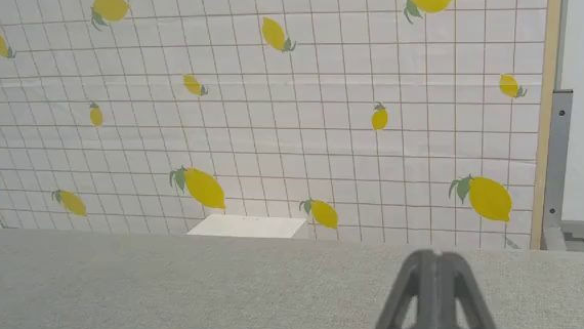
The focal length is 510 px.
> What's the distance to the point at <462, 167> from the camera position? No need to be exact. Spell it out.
eighty-nine centimetres
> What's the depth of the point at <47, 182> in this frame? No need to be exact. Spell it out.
one hundred twenty-nine centimetres
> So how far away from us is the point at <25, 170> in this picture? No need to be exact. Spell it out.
one hundred twenty-nine centimetres
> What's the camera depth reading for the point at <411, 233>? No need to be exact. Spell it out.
ninety-seven centimetres
